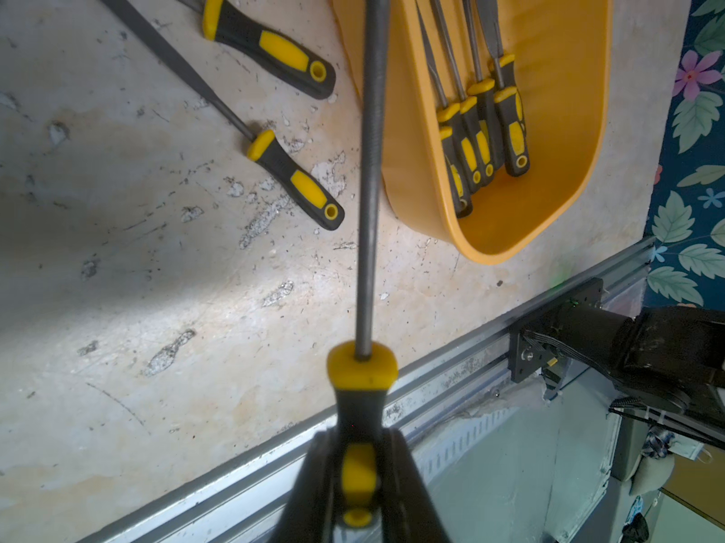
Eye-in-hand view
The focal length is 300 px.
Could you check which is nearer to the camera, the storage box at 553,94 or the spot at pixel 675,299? the storage box at 553,94
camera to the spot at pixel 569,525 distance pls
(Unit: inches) about 23.9 in
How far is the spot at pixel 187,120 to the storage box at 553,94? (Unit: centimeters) about 24.0 cm
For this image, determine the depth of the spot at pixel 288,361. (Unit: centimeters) about 19.4 cm
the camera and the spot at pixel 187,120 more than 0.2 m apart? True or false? false
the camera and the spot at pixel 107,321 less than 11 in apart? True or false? true
